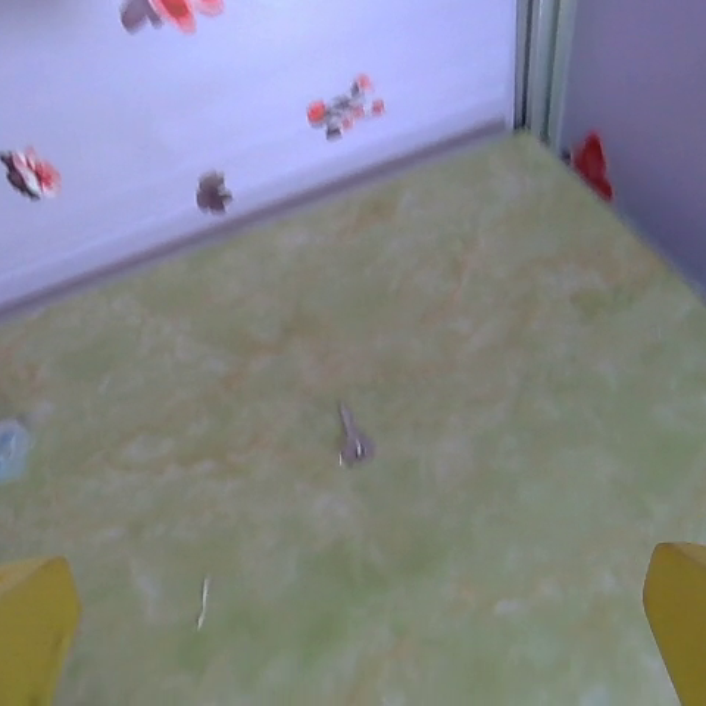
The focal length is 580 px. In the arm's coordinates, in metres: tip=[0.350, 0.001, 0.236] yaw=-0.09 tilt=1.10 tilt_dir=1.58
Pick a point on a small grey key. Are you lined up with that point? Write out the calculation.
Small grey key: pixel (352, 439)
Where the gripper would land if it went straight down: below the image
Gap right in the image: about -0.046 m
Gap up in the image: about 0.154 m
Image right, in the arm's axes = (cos(yaw), sin(yaw)) = (cos(-0.09), sin(-0.09)) = (0.996, -0.090)
Image up, in the arm's axes = (-sin(yaw), cos(yaw)) = (0.090, 0.996)
Move = gap right * image right + gap up * image up = -0.046 * (0.996, -0.090) + 0.154 * (0.090, 0.996) = (-0.032, 0.158) m
Goal = tip + move = (0.350, 0.001) + (-0.032, 0.158) = (0.318, 0.159) m
Distance to move = sqrt((-0.032)^2 + 0.158^2) = 0.161 m
Lined up (within 0.02 m)? 0.161 >= 0.02, so no
